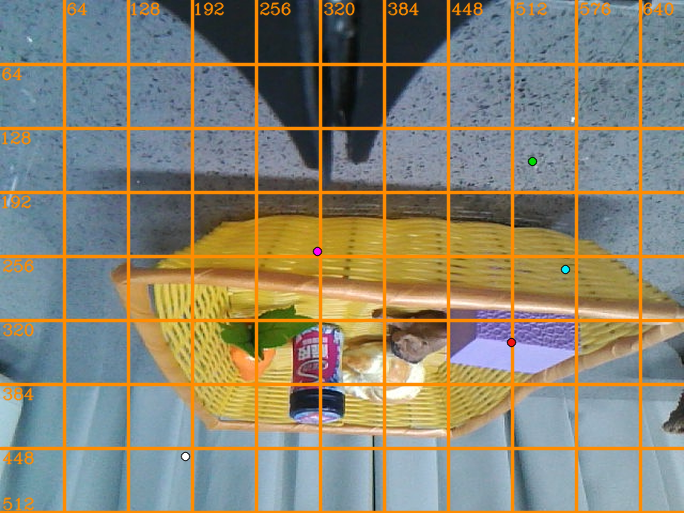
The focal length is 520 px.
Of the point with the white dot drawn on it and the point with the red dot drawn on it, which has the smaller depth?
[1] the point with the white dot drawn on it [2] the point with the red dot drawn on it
2

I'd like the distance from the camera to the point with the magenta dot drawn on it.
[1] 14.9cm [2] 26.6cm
2

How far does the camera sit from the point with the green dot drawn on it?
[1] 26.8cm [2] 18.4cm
1

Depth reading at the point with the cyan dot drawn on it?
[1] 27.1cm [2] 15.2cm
1

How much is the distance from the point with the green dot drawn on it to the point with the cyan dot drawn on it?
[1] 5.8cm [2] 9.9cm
1

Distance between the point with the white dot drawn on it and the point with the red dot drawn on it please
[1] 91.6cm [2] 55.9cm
2

